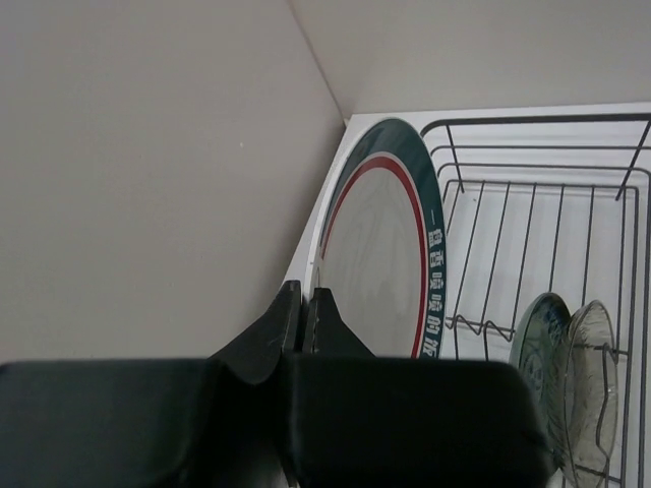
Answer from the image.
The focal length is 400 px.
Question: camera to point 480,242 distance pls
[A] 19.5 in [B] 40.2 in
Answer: [A] 19.5 in

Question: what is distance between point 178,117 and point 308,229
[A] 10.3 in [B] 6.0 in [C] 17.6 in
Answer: [A] 10.3 in

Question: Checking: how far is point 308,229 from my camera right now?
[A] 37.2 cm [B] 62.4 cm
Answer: [B] 62.4 cm

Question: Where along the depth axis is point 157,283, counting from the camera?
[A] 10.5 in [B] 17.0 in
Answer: [B] 17.0 in

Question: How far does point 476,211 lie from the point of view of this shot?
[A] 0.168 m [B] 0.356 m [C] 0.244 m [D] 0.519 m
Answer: [D] 0.519 m

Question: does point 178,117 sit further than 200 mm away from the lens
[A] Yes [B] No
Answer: [A] Yes

